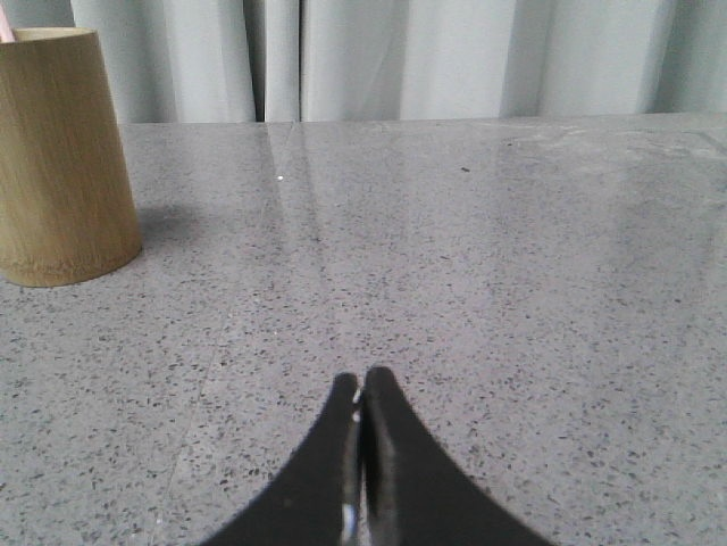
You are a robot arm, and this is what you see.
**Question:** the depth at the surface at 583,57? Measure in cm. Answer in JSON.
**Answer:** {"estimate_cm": 65.3}

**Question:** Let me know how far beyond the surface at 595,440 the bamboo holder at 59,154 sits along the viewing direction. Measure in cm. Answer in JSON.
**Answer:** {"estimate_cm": 7.6}

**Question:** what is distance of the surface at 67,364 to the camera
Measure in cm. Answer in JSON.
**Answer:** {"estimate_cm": 25.2}

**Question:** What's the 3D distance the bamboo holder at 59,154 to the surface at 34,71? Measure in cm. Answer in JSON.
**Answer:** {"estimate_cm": 4.0}

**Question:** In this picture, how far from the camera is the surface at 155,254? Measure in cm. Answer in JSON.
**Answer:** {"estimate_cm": 34.8}

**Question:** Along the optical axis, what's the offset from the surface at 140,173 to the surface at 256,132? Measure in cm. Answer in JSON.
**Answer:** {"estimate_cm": 11.6}

